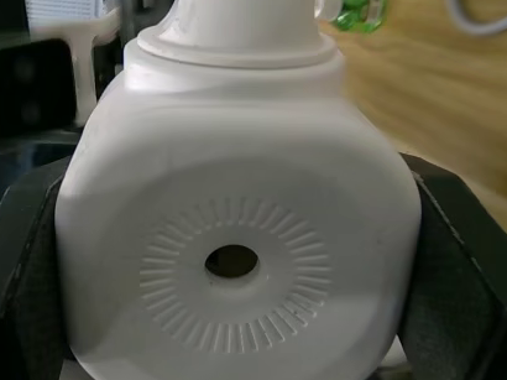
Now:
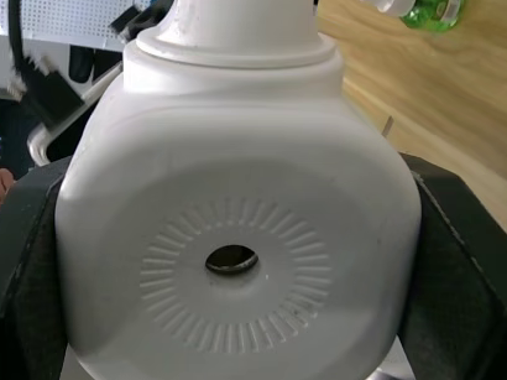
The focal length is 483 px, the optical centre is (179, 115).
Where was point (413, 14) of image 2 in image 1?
[341, 18]
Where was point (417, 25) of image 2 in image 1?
[347, 28]
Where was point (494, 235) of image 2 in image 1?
on the gripper
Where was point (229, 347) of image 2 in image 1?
moved
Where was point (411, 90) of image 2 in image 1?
[348, 89]
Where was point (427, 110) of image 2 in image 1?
[363, 106]
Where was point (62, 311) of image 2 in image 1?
on the gripper
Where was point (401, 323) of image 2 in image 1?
on the gripper
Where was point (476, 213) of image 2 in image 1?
on the gripper
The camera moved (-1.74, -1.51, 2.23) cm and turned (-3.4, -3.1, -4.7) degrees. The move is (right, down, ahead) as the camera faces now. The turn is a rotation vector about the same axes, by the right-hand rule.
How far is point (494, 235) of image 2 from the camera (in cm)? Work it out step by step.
Same point in image 1: it moves with the camera, so can't triangulate
Depth ≈ 6.5 cm
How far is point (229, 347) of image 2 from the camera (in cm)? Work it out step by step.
Same point in image 1: it moved, so can't triangulate
Depth ≈ 7.9 cm
